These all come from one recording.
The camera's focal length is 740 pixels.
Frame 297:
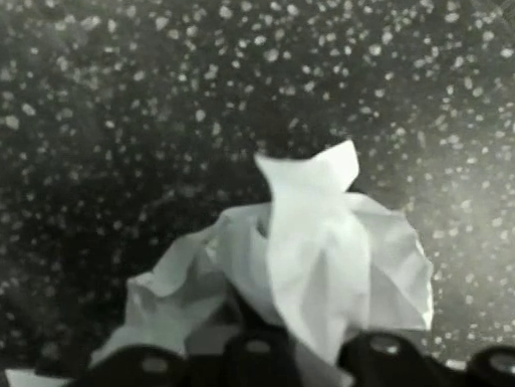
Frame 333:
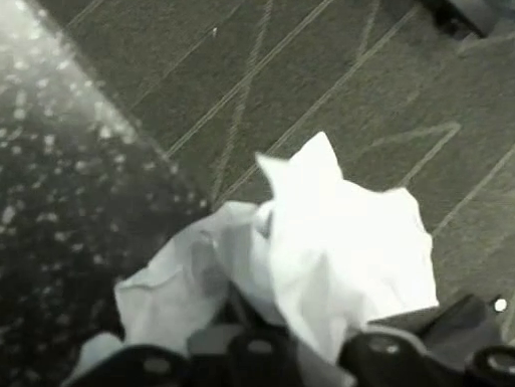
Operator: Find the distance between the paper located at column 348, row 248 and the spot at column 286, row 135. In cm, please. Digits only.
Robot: 100.5
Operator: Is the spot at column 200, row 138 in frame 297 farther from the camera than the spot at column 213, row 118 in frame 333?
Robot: no
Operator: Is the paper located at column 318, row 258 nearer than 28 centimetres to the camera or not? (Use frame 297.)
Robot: yes
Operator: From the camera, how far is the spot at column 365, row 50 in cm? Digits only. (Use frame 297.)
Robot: 17.1
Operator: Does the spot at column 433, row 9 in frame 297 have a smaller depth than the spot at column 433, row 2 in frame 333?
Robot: yes
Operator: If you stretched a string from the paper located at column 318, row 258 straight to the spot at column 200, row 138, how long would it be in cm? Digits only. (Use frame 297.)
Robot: 4.4
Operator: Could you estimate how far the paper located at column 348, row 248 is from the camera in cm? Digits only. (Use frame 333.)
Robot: 14.9
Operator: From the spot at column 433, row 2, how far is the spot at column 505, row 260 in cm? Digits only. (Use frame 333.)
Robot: 46.4
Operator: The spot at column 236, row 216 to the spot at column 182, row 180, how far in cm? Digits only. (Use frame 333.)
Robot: 2.7
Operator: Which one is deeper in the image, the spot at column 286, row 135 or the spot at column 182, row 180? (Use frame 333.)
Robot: spot at column 286, row 135
